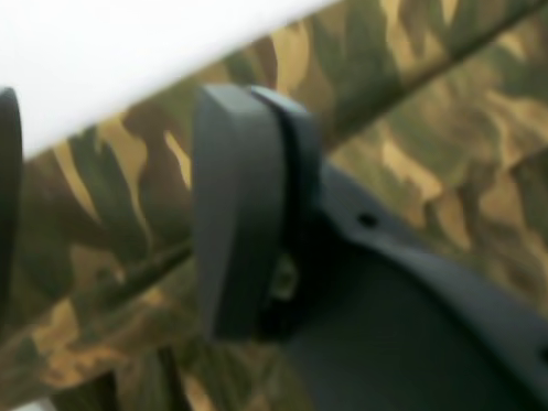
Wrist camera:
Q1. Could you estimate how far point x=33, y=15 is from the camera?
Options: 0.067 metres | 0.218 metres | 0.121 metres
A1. 0.218 metres

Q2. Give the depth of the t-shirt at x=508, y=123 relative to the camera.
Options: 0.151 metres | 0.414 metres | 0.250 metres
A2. 0.250 metres

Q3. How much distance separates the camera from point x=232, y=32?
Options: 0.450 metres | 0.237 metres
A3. 0.237 metres

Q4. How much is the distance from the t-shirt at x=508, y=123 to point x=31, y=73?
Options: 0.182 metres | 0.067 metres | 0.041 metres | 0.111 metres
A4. 0.182 metres

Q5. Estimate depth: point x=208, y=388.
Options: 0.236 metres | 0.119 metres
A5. 0.236 metres

